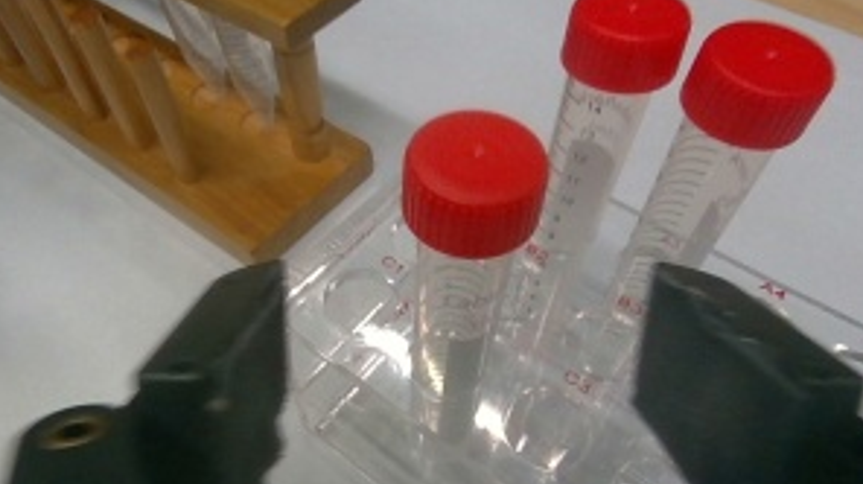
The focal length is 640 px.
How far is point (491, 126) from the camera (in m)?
0.092
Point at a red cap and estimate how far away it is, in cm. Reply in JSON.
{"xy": [476, 164], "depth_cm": 8.8}
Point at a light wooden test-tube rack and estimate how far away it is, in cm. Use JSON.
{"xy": [249, 179], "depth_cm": 24.2}
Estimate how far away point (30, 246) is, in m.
0.244
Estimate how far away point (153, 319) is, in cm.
22.4
